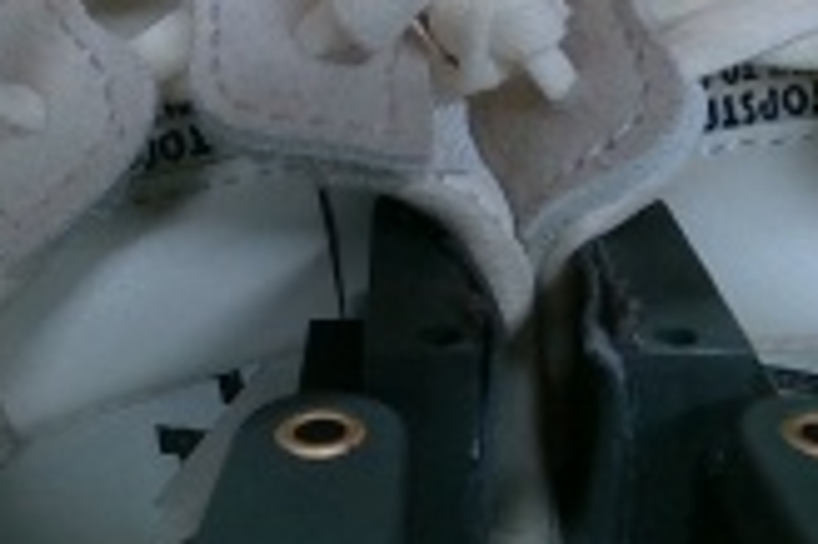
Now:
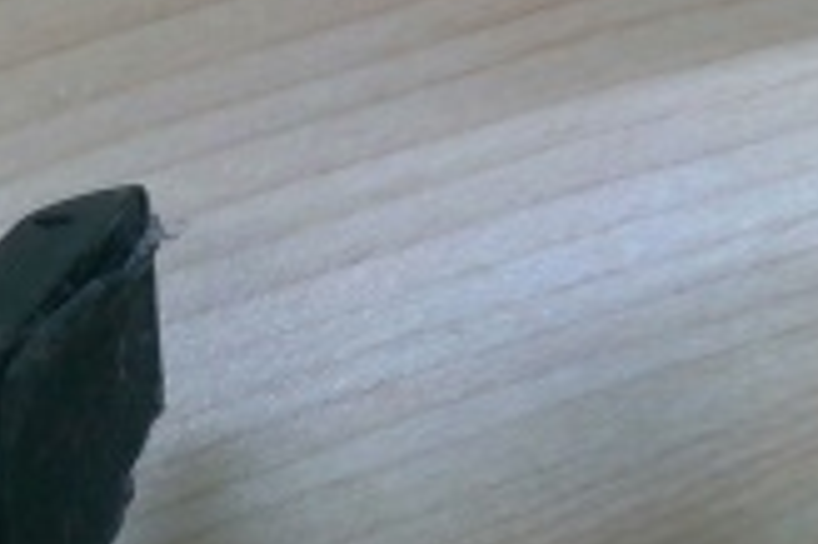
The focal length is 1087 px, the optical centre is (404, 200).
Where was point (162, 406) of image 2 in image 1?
out of view
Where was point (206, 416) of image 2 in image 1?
out of view
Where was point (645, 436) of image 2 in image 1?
out of view
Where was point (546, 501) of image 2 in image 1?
out of view
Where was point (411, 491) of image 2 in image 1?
out of view
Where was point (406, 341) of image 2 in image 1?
out of view
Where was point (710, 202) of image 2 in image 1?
out of view
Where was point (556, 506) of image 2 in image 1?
out of view
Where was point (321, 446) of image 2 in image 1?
out of view
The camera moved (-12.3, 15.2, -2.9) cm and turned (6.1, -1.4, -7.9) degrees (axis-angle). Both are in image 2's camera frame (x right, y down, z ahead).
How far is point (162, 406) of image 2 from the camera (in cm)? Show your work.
Match in image 1: out of view, so can't triangulate
Depth by eye ≈ 11.7 cm
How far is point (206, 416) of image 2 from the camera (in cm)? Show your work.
Match in image 1: out of view, so can't triangulate
Depth by eye ≈ 11.8 cm
